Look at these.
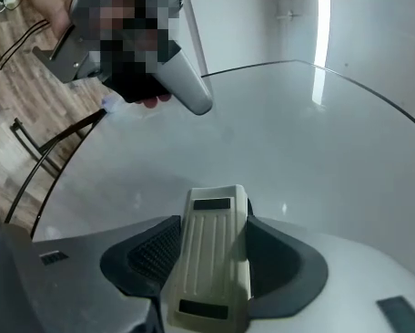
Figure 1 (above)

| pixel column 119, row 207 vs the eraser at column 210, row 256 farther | pixel column 119, row 207 |
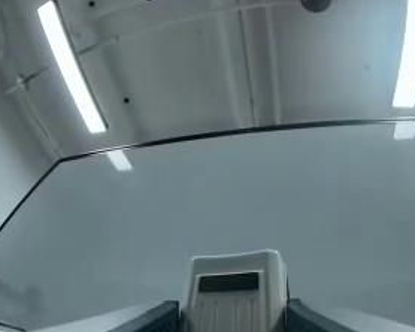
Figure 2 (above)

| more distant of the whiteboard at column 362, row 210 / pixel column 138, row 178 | pixel column 138, row 178 |
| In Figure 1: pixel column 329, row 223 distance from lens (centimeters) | 9.4 |
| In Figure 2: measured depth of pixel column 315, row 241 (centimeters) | 23.8 |
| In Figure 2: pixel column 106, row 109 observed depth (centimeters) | 256.5 |
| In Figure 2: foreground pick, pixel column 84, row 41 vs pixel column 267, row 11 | pixel column 267, row 11 |
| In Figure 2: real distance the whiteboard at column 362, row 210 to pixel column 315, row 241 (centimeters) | 8.2 |
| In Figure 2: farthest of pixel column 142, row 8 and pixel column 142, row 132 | pixel column 142, row 132 |
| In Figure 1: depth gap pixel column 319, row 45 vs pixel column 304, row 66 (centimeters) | 59.5 |
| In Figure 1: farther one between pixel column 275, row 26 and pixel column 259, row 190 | pixel column 275, row 26 |
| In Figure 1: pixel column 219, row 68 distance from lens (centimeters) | 242.7 |
